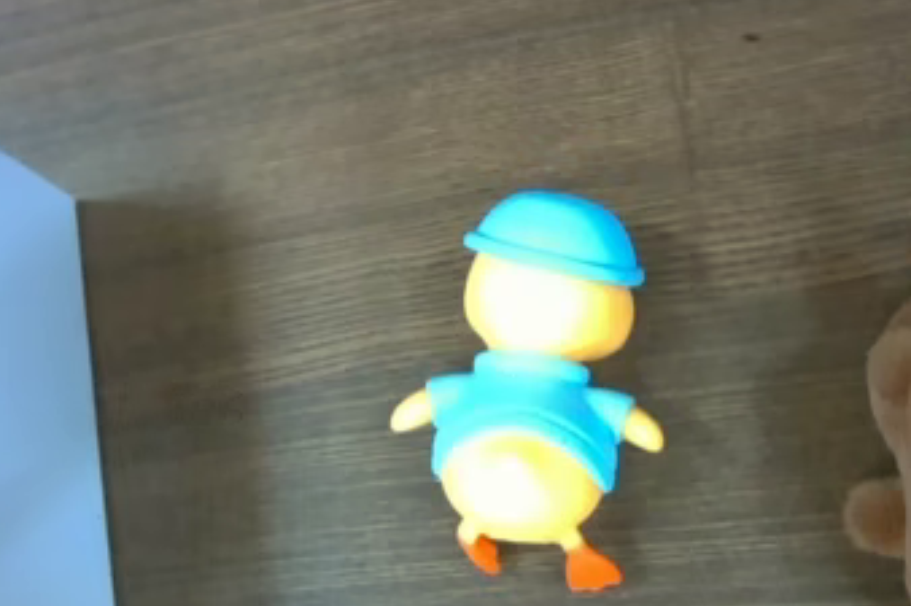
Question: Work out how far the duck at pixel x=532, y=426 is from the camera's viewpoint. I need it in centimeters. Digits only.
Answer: 23.6

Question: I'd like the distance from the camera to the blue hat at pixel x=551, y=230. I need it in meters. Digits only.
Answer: 0.247

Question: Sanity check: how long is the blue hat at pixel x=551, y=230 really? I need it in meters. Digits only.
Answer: 0.043

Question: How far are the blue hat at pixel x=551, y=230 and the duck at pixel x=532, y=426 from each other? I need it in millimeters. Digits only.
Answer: 57

